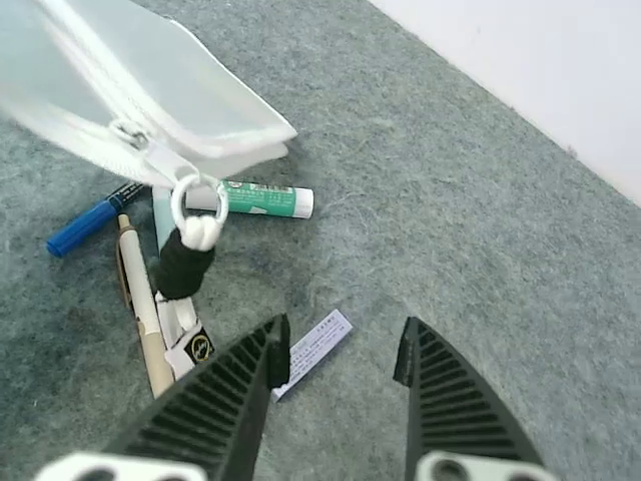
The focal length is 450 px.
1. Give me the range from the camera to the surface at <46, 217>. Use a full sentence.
The estimated depth of the surface at <46, 217> from the camera is 0.272 m.
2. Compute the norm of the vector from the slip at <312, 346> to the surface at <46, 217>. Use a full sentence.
The Euclidean distance from the slip at <312, 346> to the surface at <46, 217> measures 0.177 m.
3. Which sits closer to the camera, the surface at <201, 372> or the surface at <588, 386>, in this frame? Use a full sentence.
Weighing the surface at <201, 372> against the surface at <588, 386> for camera distance, the nearer is the surface at <201, 372>.
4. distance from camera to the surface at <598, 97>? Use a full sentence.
The surface at <598, 97> lies at roughly 0.388 m from the camera.
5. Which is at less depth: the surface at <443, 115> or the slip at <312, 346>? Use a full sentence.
Between the surface at <443, 115> and the slip at <312, 346>, the one more in the foreground is the slip at <312, 346>.
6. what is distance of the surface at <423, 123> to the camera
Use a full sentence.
The image puts the surface at <423, 123> at a depth of 0.394 m.
